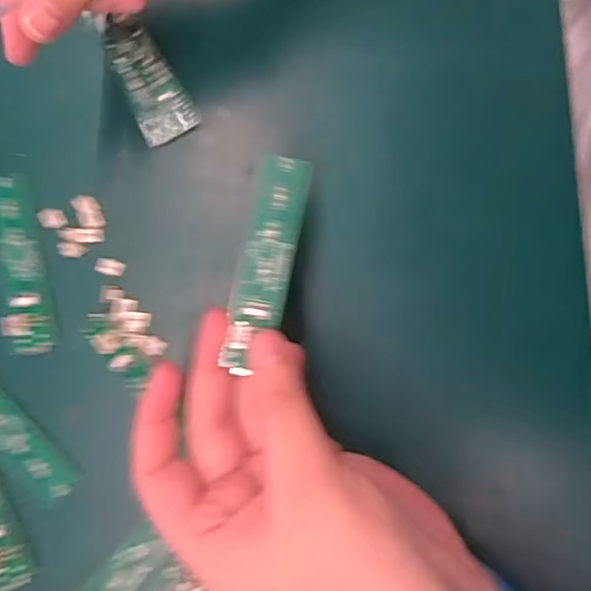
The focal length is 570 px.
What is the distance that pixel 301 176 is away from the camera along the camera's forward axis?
22.4 centimetres

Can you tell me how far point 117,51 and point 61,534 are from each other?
8.58 inches

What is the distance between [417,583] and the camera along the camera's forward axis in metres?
0.191

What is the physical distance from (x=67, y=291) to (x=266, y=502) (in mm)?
134

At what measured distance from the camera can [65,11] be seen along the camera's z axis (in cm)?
18.0

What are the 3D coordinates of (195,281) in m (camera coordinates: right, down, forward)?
(-0.047, -0.009, 0.267)

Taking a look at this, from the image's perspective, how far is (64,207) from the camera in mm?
266

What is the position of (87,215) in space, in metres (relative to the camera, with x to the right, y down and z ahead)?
(-0.100, -0.040, 0.266)

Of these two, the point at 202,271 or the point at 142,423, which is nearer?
the point at 142,423

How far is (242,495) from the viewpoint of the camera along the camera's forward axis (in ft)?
0.720

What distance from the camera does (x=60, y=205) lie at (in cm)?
26.6

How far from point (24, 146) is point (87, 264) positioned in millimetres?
68

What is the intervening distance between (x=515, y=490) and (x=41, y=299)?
0.239 m

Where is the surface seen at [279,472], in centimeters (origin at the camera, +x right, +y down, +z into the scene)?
(-0.6, 5.5, 20.0)

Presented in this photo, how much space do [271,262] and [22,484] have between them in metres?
0.151

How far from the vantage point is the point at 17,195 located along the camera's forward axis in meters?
0.265

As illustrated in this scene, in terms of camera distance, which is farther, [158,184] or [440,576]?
[158,184]

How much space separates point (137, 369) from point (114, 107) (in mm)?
126

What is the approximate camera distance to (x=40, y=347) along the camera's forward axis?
0.265 meters

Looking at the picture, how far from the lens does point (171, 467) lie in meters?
0.219

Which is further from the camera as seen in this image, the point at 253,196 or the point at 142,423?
the point at 253,196

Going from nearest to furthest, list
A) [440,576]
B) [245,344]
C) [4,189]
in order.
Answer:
[440,576] → [245,344] → [4,189]

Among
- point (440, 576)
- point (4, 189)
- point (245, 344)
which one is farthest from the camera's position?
point (4, 189)
